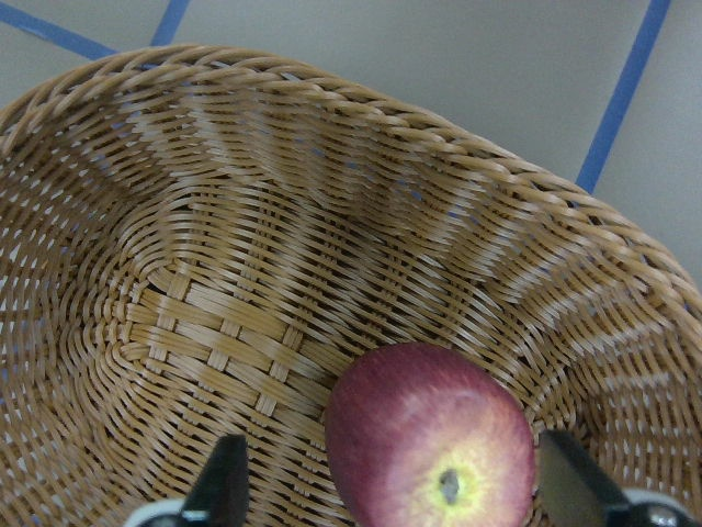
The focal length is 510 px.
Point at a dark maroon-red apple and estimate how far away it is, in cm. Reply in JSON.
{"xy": [430, 441], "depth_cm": 18.1}
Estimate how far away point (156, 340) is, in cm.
24.9
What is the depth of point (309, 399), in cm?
24.3
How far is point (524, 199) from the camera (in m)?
0.20
